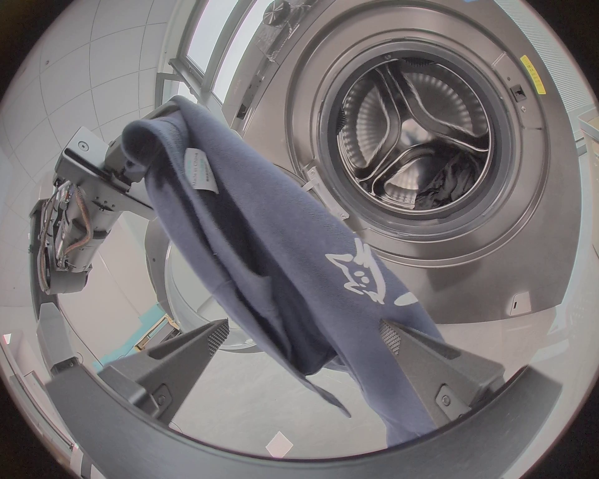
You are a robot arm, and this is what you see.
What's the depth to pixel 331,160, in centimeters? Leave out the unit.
28.4
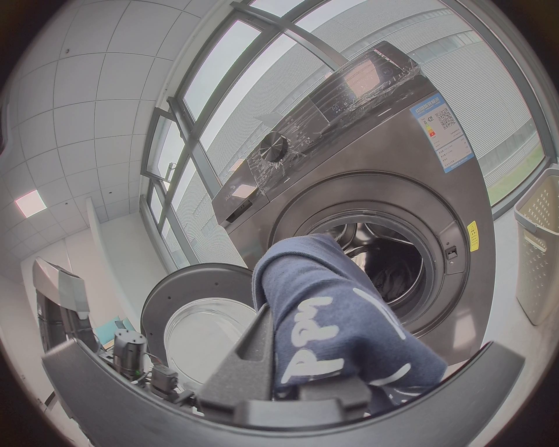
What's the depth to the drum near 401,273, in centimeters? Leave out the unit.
34.8
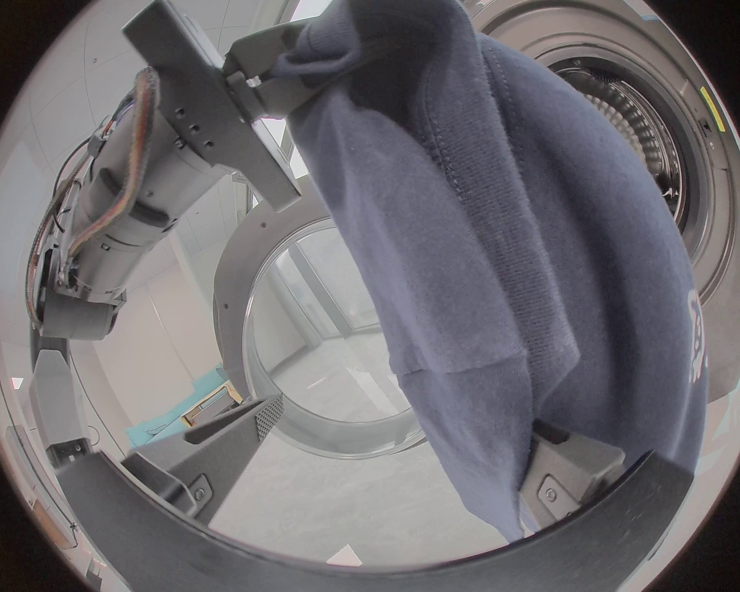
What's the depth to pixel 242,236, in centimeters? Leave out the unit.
24.4
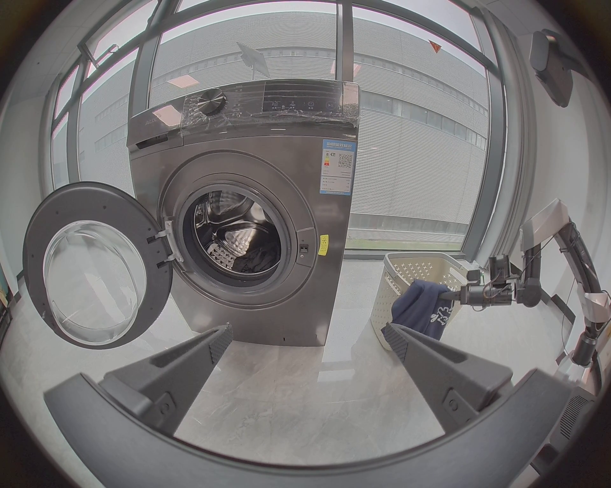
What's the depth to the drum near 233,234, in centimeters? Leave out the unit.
71.6
